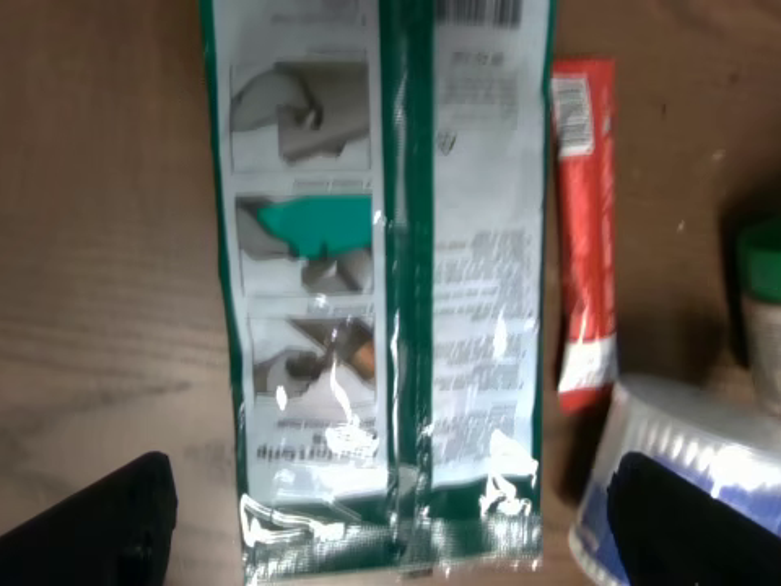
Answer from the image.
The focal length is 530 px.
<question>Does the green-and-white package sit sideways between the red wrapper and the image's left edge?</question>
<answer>yes</answer>
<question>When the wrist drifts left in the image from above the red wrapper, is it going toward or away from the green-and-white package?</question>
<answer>toward</answer>
